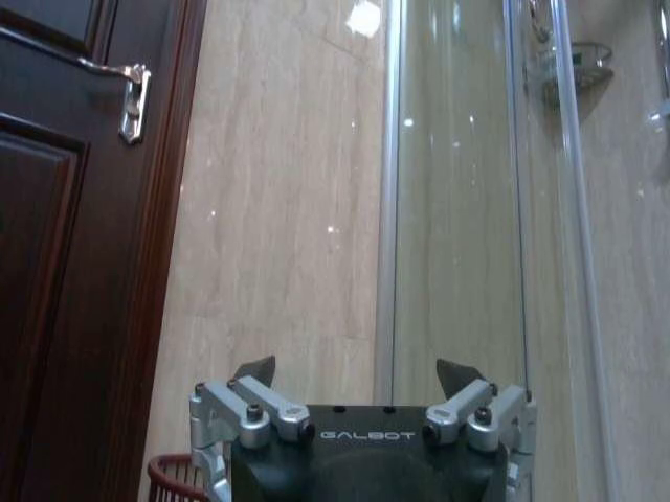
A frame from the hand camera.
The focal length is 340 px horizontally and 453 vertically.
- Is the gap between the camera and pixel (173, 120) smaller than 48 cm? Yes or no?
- No
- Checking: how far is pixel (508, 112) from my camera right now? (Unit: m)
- It's 0.658 m away.
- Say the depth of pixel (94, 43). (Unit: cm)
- Approximately 76.4 cm.
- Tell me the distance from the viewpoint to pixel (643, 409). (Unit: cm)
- Roughly 104.1 cm.
